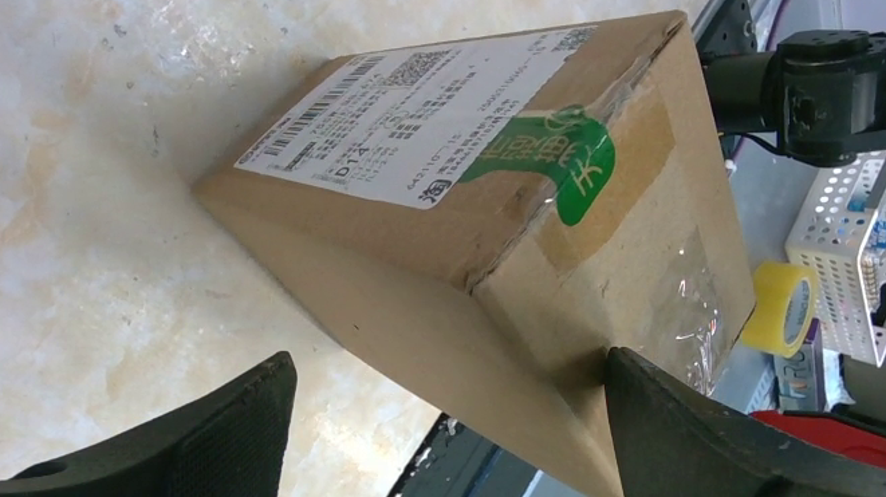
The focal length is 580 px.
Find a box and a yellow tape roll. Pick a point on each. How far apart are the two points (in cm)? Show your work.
Box: at (472, 193), depth ≈ 13.3 cm
Yellow tape roll: at (775, 328), depth ≈ 63.8 cm
Difference across the image ≈ 36.0 cm
Depth difference = 63.8 - 13.3 = 50.5 cm
Straight-line distance = sqrt(difference across the image^2 + depth difference^2) = sqrt(36.0^2 + 50.5^2) = 62.0 cm
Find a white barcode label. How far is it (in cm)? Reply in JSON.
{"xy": [385, 133], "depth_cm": 17.9}
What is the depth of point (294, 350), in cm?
29.3
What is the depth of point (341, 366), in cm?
31.4
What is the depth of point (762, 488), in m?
0.07
